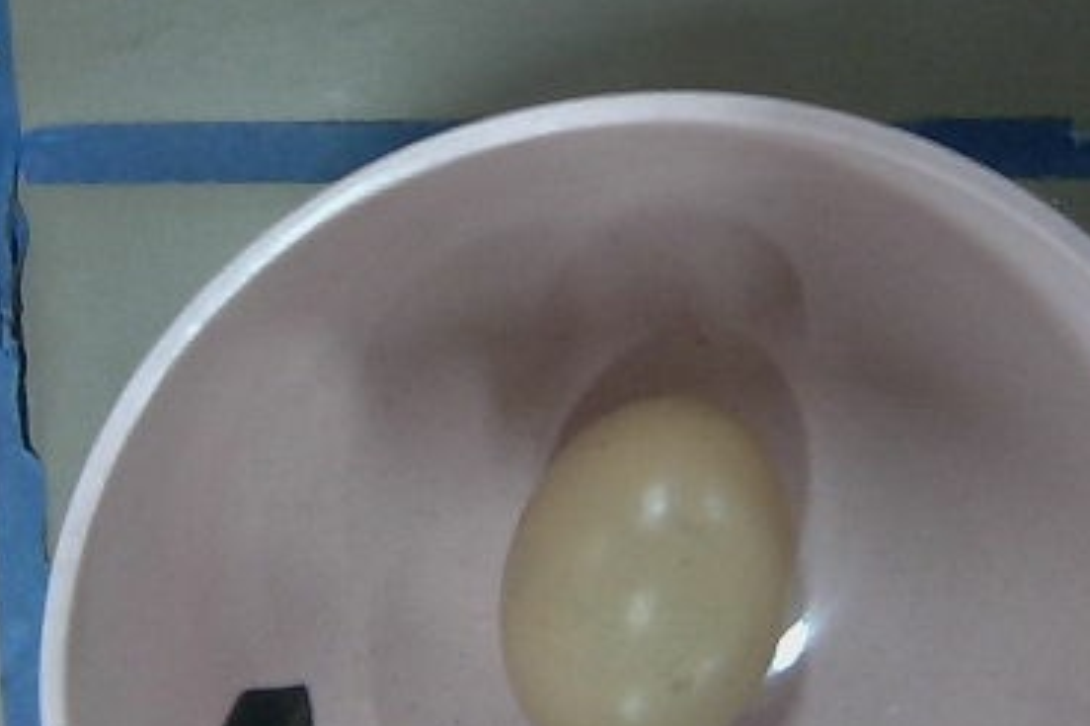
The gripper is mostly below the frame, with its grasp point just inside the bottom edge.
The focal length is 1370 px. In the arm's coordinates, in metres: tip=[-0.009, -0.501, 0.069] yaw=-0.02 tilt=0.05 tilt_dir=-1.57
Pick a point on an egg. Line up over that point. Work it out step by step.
Egg: at (650, 549)
Where the gripper would land: (697, 598)
Offset right in the picture ≈ -0.006 m
Offset up in the picture ≈ 0.007 m
Picture right, in the arm's axes = (cos(yaw), sin(yaw)) = (cos(-0.02), sin(-0.02)) = (1.000, -0.020)
Picture up, in the arm's axes = (-sin(yaw), cos(yaw)) = (0.020, 1.000)
Move = offset right * picture right + offset up * picture up = -0.006 * (1.000, -0.020) + 0.007 * (0.020, 1.000) = (-0.006, 0.007) m
Goal = tip + move = (-0.009, -0.501) + (-0.006, 0.007) = (-0.015, -0.494) m
Length of the move = sqrt((-0.006)^2 + 0.007^2) = 0.009 m
Already lined up (within 0.02 m)? 0.009 < 0.02, so yes
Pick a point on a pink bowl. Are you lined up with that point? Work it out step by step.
Pink bowl: at (1038, 517)
Where the gripper would land: (697, 598)
Offset right in the picture ≈ 0.050 m
Offset up in the picture ≈ 0.009 m
Picture right, in the arm's axes = (cos(yaw), sin(yaw)) = (cos(-0.02), sin(-0.02)) = (1.000, -0.020)
Picture up, in the arm's axes = (-sin(yaw), cos(yaw)) = (0.020, 1.000)
Move = offset right * picture right + offset up * picture up = 0.050 * (1.000, -0.020) + 0.009 * (0.020, 1.000) = (0.050, 0.008) m
Goal = tip + move = (-0.009, -0.501) + (0.050, 0.008) = (0.041, -0.493) m
Length of the move = sqrt(0.050^2 + 0.008^2) = 0.051 m
Lined up (within 0.02 m)? 0.051 >= 0.02, so no
